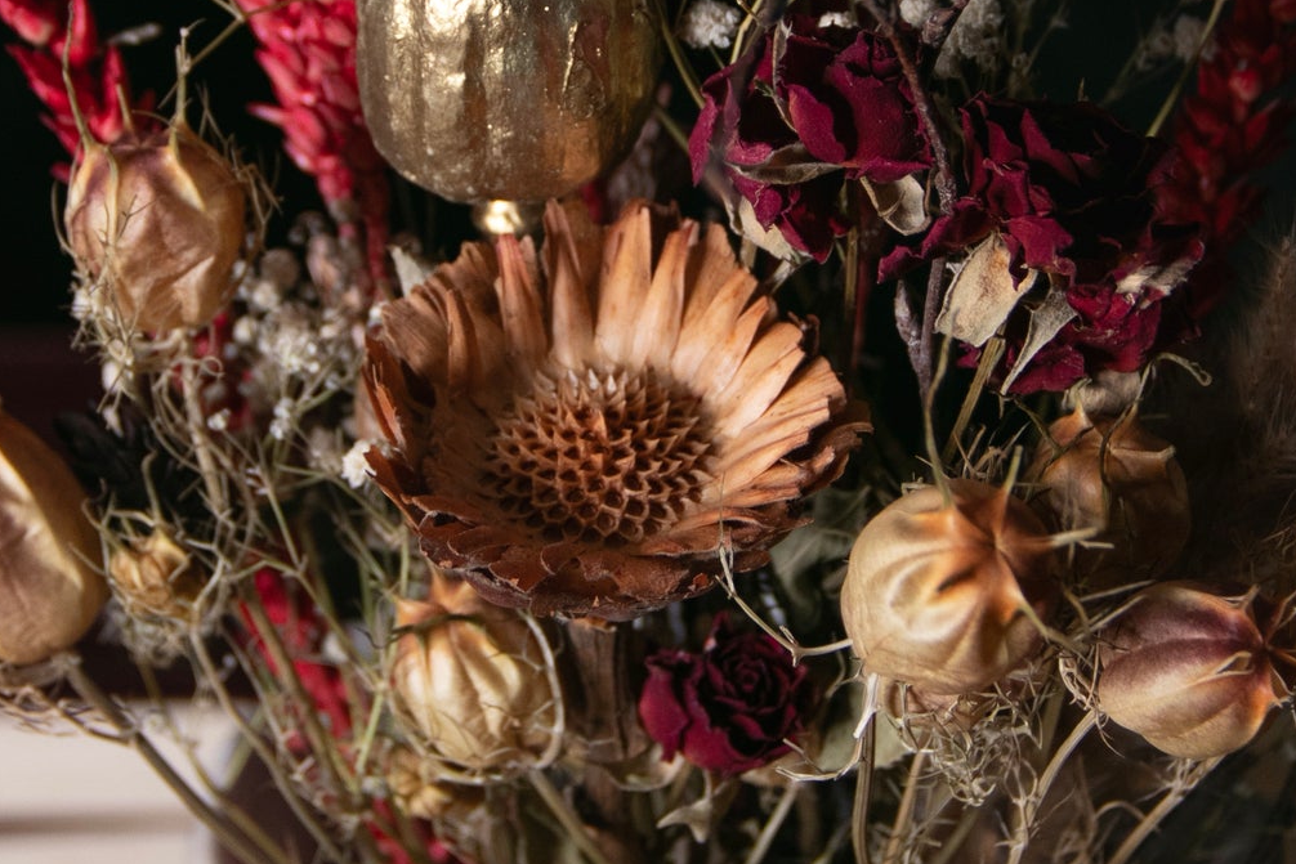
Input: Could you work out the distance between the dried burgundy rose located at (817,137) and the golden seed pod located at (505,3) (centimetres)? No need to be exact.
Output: ~5 centimetres
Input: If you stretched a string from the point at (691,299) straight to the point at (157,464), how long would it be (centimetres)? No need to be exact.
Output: ~9 centimetres
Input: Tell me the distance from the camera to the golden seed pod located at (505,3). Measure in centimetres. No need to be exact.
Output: ~39 centimetres
